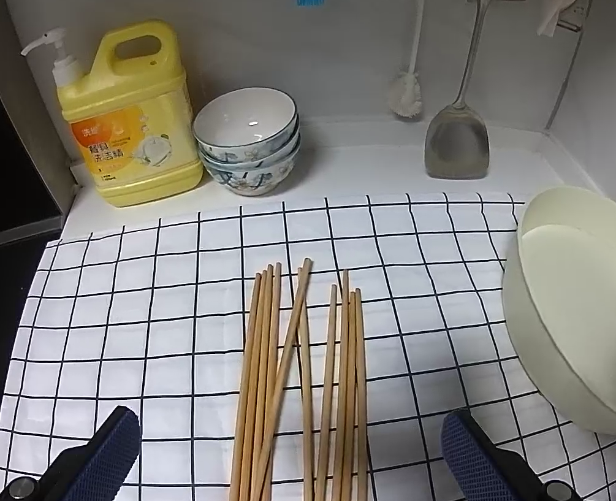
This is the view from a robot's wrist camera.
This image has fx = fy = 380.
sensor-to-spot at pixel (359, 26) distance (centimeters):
39.2
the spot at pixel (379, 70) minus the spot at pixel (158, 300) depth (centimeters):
9.3
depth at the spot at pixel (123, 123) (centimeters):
34.9
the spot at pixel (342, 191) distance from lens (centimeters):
45.7
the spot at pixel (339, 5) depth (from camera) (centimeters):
36.9
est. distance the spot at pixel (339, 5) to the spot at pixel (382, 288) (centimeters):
32.4
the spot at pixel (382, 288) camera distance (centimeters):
36.1
